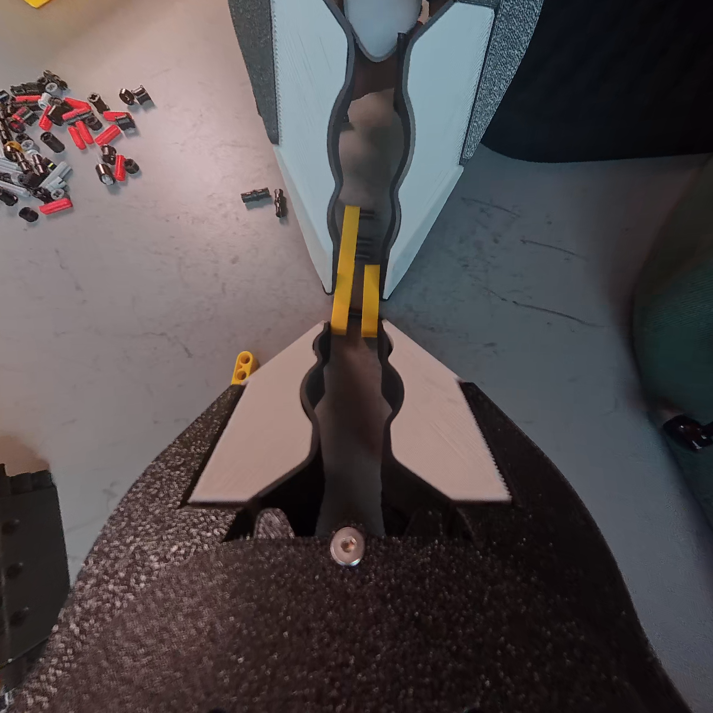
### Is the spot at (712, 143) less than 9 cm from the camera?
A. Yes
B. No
B.

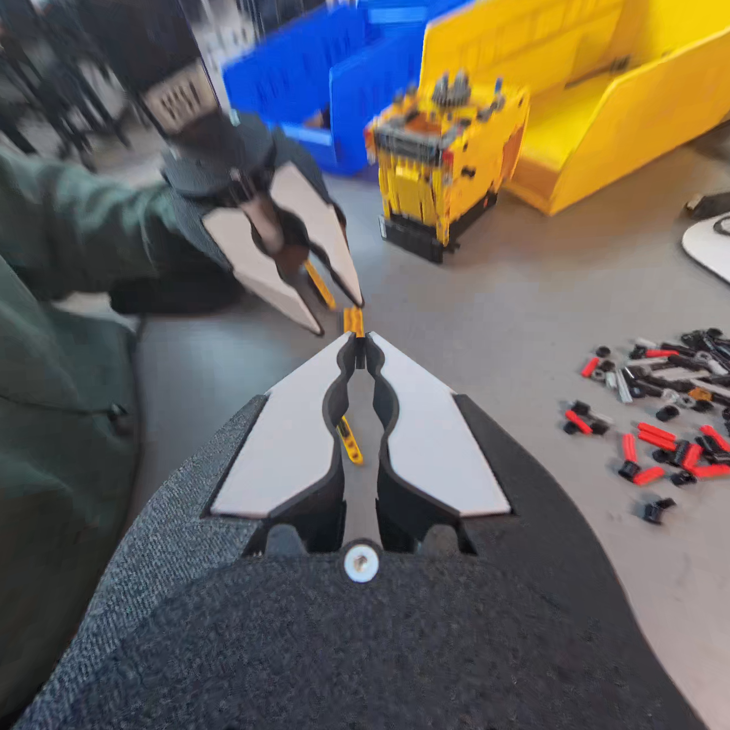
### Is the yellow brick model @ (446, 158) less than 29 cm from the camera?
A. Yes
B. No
A.

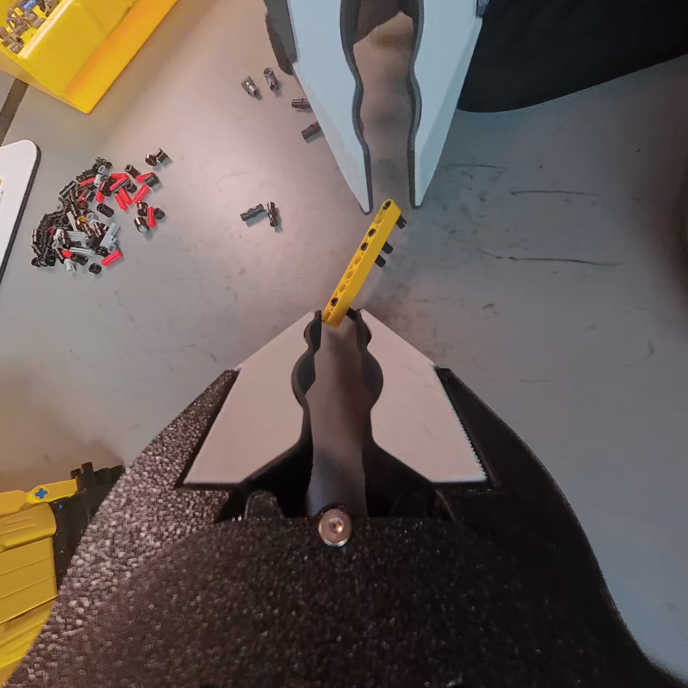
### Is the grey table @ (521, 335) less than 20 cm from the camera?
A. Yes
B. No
A.

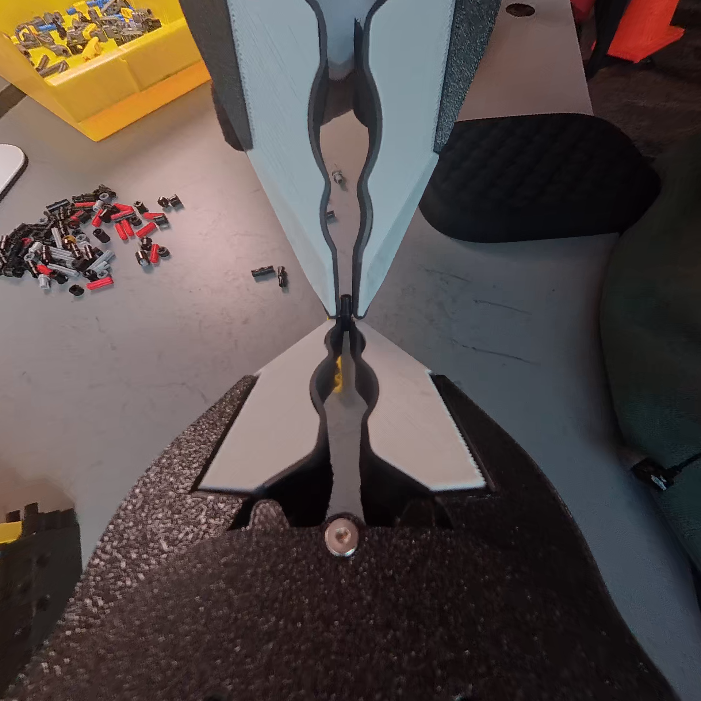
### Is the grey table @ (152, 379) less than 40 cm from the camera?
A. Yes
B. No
A.

